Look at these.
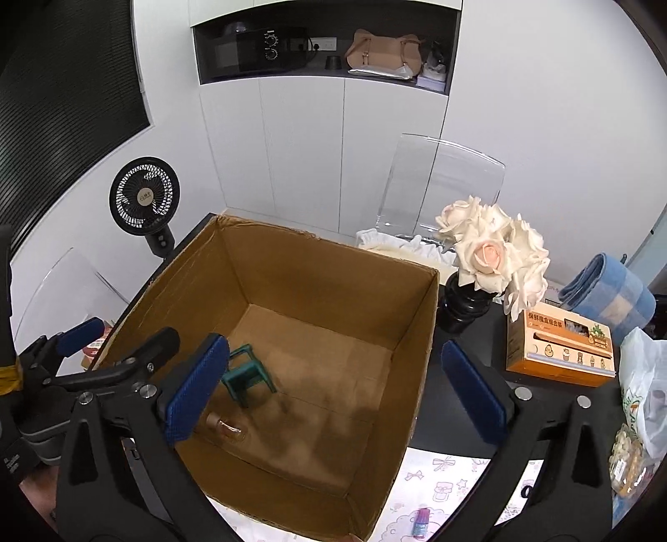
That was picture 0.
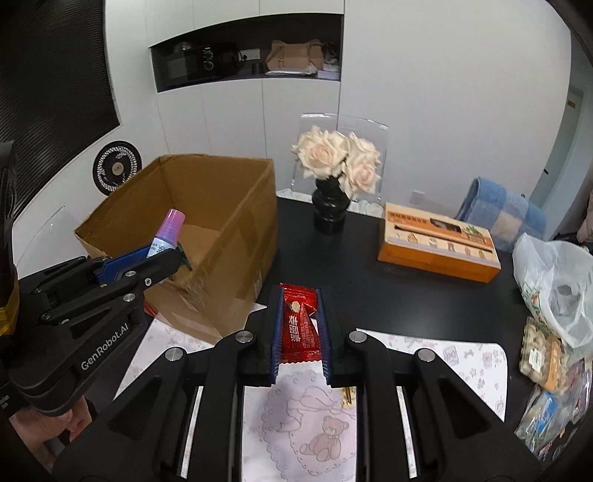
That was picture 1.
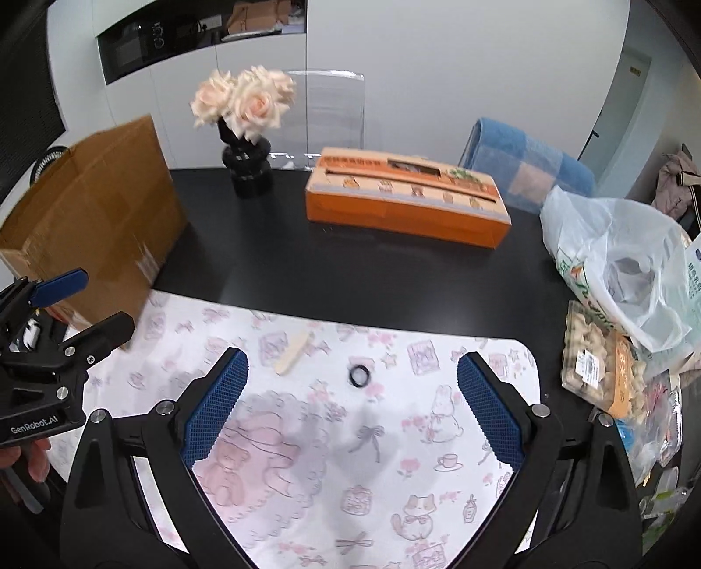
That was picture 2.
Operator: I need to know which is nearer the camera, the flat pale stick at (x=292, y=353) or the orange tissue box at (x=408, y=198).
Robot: the flat pale stick
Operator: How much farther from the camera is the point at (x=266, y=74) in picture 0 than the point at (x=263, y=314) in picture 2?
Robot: 62.7 centimeters
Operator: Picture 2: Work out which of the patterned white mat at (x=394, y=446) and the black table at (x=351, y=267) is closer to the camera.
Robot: the patterned white mat
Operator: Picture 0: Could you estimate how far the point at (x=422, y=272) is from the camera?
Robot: about 26.1 centimeters
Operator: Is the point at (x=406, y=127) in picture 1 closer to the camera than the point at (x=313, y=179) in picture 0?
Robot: yep
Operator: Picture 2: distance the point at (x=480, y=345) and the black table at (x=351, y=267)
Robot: about 21.9 centimeters
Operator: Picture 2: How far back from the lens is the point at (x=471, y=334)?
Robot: about 34.4 centimeters
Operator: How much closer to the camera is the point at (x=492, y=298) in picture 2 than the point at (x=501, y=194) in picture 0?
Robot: 59.3 centimeters
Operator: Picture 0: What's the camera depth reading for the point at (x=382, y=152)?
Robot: about 107.0 centimeters
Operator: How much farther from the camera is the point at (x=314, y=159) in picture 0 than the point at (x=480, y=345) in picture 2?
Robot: 87.7 centimeters
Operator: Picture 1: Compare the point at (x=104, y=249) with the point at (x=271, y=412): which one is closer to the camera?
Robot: the point at (x=271, y=412)
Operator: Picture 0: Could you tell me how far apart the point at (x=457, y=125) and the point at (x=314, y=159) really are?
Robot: about 70.1 centimeters
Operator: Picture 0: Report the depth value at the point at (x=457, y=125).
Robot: about 84.8 centimeters
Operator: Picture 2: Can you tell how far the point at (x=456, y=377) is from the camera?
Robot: about 30.7 centimeters
